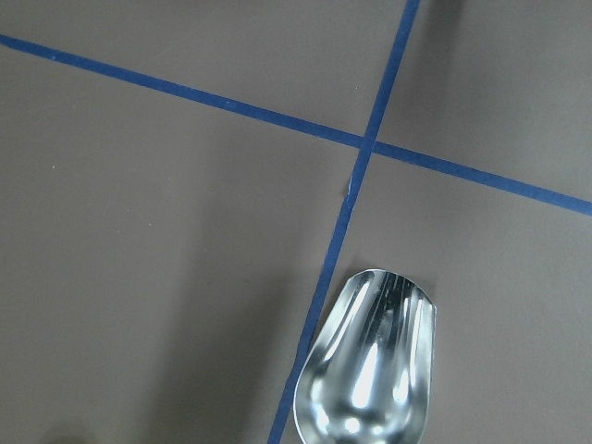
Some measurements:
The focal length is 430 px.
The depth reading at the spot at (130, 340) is 14.6 inches.
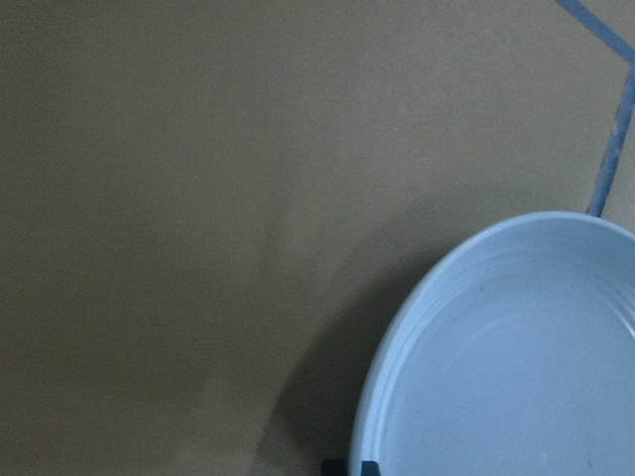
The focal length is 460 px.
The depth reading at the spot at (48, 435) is 5.5 inches.
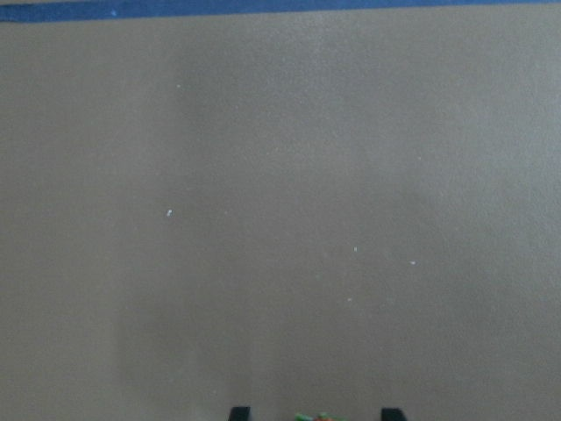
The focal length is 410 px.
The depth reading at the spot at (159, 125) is 7.0 inches.
